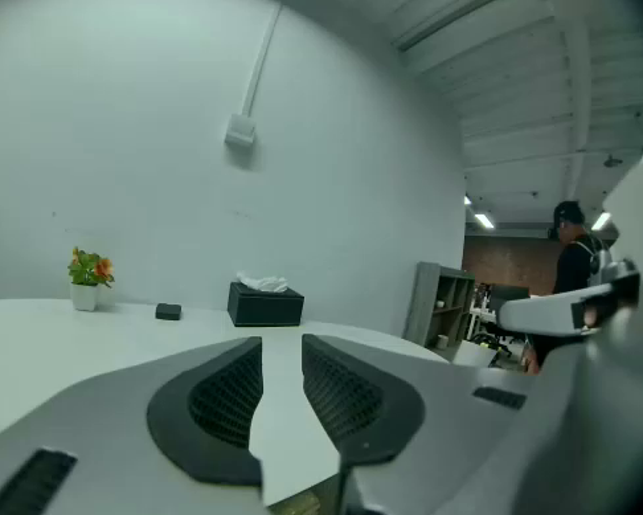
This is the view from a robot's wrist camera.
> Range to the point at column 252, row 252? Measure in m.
0.607
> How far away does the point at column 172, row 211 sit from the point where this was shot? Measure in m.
0.452
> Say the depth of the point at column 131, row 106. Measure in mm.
323
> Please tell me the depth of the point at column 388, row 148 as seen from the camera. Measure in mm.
949
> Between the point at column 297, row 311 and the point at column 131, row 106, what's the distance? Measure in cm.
80.9
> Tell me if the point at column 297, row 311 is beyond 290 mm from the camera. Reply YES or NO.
YES.
